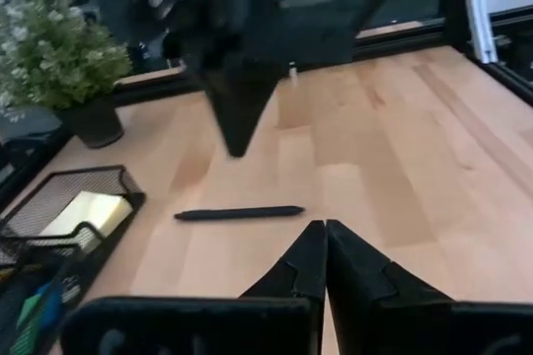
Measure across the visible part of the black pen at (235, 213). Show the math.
Physical span ≈ 14.6 cm
Endpoints: (174, 216), (304, 210)
Span in the image = sqrt((304 - 174)^2 + (216 - 210)^2) = 130 px
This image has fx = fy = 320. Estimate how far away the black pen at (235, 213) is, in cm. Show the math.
Depth = focal length * physical span / span in the image = 320 * 14.6 / 130 = 35.9 cm
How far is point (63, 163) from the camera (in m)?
0.510
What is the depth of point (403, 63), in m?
0.571
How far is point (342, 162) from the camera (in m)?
0.387
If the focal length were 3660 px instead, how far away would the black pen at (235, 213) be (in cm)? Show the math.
Depth = focal length * physical span / span in the image = 3660 * 14.6 / 130 = 411.0 cm
